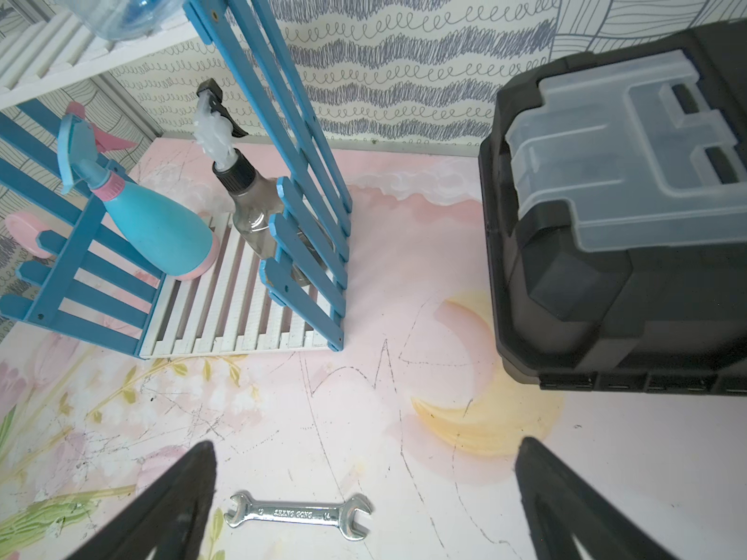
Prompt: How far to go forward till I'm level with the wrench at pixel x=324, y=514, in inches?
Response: 4.4 inches

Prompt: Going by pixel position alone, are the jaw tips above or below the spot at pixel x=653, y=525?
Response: above

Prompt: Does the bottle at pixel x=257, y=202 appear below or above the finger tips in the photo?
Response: above

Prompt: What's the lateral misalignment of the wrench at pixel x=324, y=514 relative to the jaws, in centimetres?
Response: 3.7 centimetres left

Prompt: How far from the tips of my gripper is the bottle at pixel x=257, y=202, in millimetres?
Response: 257 millimetres

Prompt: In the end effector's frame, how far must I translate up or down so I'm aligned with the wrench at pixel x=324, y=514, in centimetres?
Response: 23.1 centimetres down

